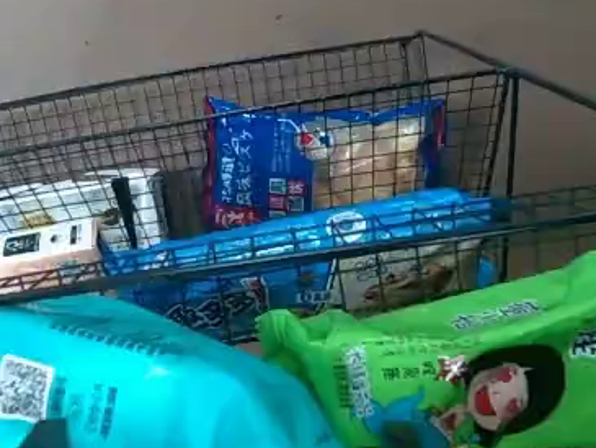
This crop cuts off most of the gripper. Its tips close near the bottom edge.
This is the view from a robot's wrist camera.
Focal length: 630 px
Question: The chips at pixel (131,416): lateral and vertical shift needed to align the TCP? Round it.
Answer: 2 cm to the left / 1 cm up

